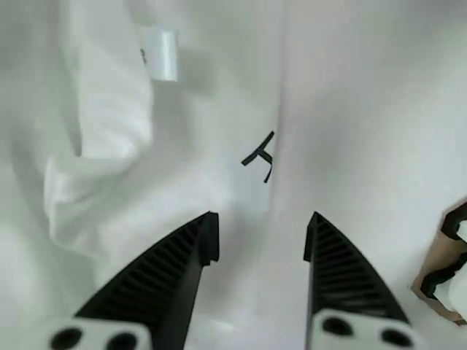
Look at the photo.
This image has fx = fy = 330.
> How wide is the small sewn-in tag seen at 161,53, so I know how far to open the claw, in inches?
About 0.5 in.
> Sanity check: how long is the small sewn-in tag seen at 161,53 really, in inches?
It's about 0.8 in long.
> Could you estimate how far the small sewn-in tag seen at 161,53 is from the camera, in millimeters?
I'd say 124 mm.
